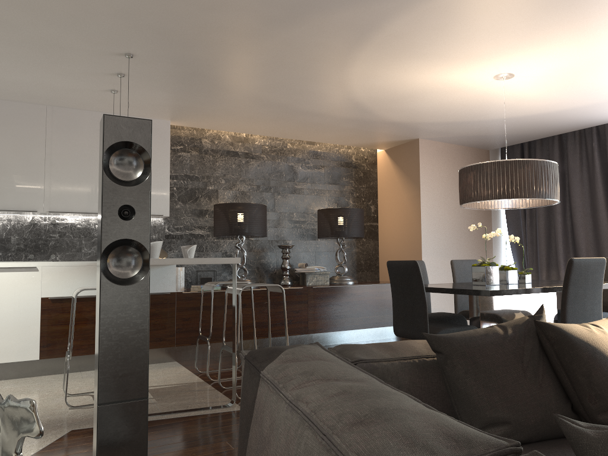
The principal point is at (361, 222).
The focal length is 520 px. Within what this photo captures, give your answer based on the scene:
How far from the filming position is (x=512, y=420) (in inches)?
58.5

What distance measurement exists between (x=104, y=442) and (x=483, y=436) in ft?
2.39

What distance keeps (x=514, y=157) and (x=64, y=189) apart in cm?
552

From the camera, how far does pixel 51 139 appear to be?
16.5 feet

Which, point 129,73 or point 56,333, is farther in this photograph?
point 56,333

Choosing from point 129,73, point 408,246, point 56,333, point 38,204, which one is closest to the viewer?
point 129,73

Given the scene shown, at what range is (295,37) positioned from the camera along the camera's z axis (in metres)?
3.58

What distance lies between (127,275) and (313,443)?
0.51m

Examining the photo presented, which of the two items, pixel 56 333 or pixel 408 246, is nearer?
pixel 56 333

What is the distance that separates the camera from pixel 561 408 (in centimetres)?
157

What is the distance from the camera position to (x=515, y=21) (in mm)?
3392

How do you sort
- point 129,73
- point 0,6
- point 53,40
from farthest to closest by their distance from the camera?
point 129,73, point 53,40, point 0,6

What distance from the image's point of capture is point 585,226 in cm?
647

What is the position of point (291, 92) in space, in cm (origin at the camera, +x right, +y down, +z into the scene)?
(-63, -118, 475)

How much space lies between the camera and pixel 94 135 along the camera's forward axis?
5.22 metres

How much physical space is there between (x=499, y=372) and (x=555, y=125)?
5.11 metres

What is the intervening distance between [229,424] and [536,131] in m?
4.91

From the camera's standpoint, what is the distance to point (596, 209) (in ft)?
20.8

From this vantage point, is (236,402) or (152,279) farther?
(152,279)

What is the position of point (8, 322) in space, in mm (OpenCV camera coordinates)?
(-3008, 850, 4445)

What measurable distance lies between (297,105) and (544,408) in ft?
13.6

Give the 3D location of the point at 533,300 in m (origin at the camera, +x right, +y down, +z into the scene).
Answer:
(1.42, 0.64, 4.30)

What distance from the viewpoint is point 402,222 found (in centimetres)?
685
